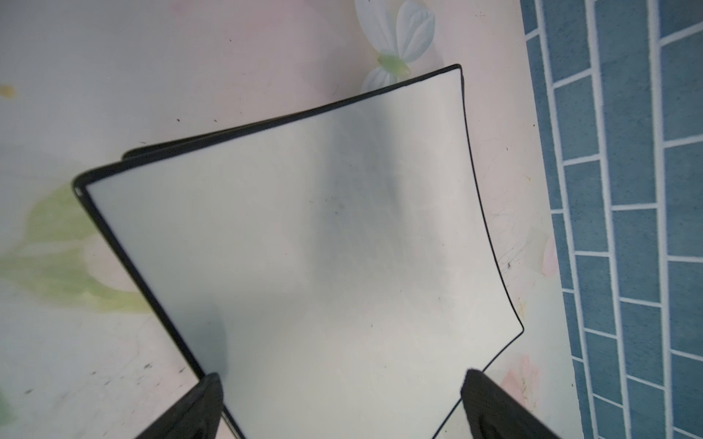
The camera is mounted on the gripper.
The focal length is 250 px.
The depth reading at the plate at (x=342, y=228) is 0.152 metres.
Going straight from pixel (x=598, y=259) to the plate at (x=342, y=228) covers 0.399 metres.
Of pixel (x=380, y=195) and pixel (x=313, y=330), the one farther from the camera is pixel (x=380, y=195).
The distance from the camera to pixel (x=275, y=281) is 0.126 metres.
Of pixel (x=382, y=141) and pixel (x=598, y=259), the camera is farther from pixel (x=598, y=259).
